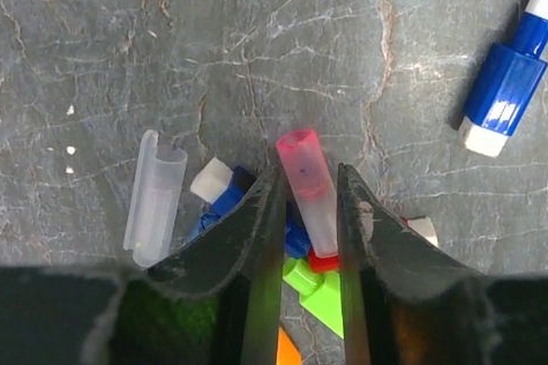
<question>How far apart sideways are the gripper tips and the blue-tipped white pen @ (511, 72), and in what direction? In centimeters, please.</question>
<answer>5.4 right</answer>
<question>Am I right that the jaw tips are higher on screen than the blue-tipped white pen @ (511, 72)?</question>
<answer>no</answer>
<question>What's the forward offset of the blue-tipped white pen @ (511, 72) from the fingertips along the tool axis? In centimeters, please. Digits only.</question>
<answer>1.3</answer>
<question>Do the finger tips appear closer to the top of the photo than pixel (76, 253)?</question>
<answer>yes</answer>
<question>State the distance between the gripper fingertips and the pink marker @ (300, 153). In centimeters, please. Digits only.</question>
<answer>0.8</answer>
